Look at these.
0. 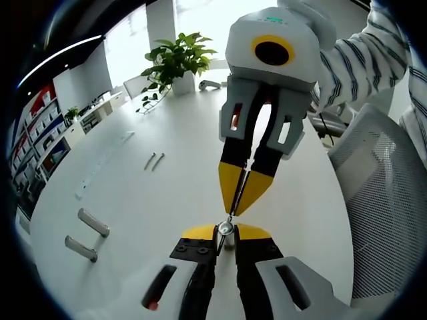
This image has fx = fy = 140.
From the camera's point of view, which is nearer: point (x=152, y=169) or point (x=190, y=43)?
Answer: Point (x=152, y=169)
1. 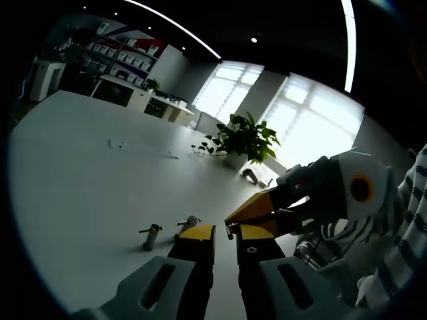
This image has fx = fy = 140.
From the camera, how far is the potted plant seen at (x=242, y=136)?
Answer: Approx. 32.5 inches
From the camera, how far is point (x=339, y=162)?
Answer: Approx. 4.2 inches
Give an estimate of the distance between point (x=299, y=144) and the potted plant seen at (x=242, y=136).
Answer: Approx. 72.3 inches
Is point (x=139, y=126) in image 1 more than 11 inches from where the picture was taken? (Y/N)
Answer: Y
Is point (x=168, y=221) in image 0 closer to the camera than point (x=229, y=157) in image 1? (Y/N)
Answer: Y
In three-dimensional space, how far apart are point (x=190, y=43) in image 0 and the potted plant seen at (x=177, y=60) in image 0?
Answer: Approx. 5.0 inches
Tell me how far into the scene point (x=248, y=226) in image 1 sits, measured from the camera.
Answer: Approx. 4.1 inches
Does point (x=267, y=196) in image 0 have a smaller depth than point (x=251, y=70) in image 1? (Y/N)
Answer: Y
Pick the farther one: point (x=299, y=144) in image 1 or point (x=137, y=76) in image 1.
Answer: Point (x=137, y=76) in image 1
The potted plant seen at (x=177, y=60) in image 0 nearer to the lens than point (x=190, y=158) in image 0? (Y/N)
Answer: N
